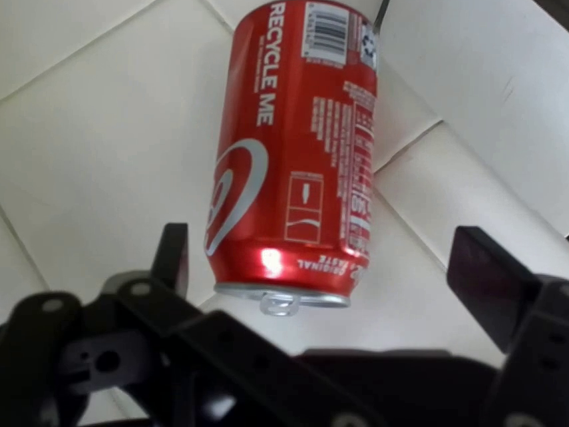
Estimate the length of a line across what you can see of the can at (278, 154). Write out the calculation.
True size ≈ 6.2 cm
Endpoints: (217, 150), (371, 162)
Apparent size = √((371 - 217)² + (162 - 150)²) = 154 px
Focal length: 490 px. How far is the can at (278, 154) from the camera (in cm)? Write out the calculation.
Distance from the camera = focal length · true size / apparent size = 490 · 6.2 / 154 = 19.7 cm
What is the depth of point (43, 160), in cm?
26.0
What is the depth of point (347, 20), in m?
0.20
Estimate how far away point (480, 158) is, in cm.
23.7
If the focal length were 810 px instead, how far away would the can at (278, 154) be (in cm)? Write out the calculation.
Distance from the camera = focal length · true size / apparent size = 810 · 6.2 / 154 = 32.6 cm
